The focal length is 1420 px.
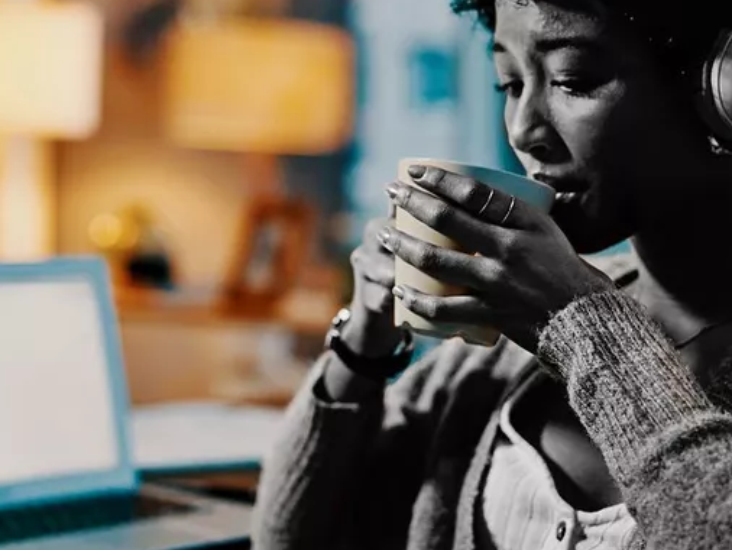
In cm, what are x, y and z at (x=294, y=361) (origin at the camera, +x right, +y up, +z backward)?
(-13, -16, -262)

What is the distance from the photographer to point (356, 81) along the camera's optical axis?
365 cm

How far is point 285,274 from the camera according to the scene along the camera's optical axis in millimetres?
2895

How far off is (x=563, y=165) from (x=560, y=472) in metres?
0.24

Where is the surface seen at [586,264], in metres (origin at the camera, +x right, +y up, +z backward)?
(0.15, 0.01, -0.93)

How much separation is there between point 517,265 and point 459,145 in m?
2.10

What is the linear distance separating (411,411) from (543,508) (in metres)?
0.23

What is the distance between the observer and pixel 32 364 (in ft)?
4.27

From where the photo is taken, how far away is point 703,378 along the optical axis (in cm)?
102

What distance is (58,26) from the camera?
110 inches

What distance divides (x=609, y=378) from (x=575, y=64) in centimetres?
24

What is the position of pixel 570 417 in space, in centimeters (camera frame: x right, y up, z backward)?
(16, -11, -111)

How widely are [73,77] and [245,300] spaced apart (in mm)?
560

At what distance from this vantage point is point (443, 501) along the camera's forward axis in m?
1.17

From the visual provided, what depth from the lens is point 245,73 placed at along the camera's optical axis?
9.93 feet

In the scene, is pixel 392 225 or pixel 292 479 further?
pixel 292 479

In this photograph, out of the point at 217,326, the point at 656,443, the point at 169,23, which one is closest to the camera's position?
the point at 656,443

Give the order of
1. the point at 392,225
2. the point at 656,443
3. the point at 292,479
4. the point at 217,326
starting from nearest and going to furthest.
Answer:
the point at 656,443
the point at 392,225
the point at 292,479
the point at 217,326

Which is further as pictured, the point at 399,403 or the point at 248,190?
the point at 248,190

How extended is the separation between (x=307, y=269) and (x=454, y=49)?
0.76 m

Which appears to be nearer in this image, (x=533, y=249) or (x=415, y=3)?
(x=533, y=249)

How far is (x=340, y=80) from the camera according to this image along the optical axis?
10.5 feet

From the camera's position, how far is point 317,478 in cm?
121
